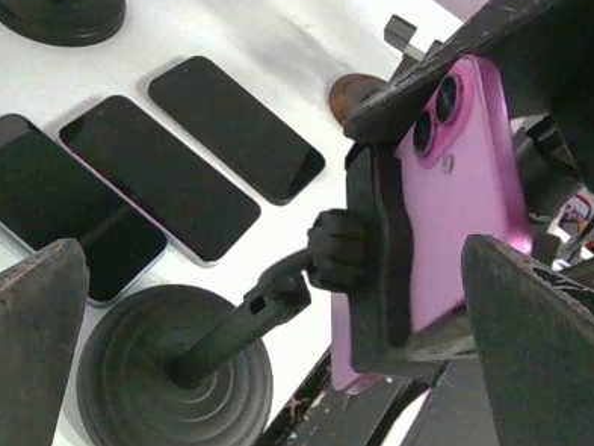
The additional distance from the camera to the surface at (315, 389), beyond the surface at (585, 343), is 331 millimeters.
The distance between the lens and the surface at (145, 393) is 368 millimeters.
Of the surface at (333, 71) and the surface at (35, 147), the one in front from the camera's view is the surface at (35, 147).
Of the pair the surface at (357, 0) and the surface at (316, 89), the one farther out is the surface at (357, 0).
